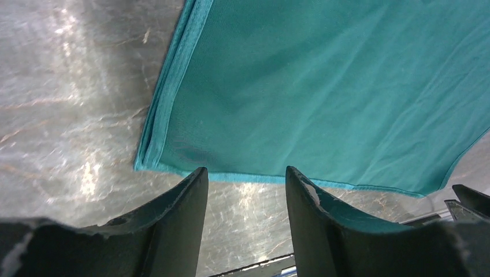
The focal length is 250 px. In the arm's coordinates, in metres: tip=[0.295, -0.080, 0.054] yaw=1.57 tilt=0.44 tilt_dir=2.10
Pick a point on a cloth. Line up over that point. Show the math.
Cloth: at (332, 86)
Where the gripper would land: (221, 128)
Gap right in the picture ≈ 0.093 m
Gap up in the picture ≈ 0.017 m
Picture right, in the arm's axes = (cos(yaw), sin(yaw)) = (cos(1.57), sin(1.57)) = (0.001, 1.000)
Picture up, in the arm's axes = (-sin(yaw), cos(yaw)) = (-1.000, 0.001)
Move = gap right · picture right + gap up · picture up = 0.093 · (0.001, 1.000) + 0.017 · (-1.000, 0.001) = (-0.017, 0.093) m
New position = tip + move = (0.295, -0.080) + (-0.017, 0.093) = (0.278, 0.013) m
Length of the move = √((-0.017)² + 0.093²) = 0.095 m
Lined up to begin with (within 0.02 m)? 0.095 ≥ 0.02, so no
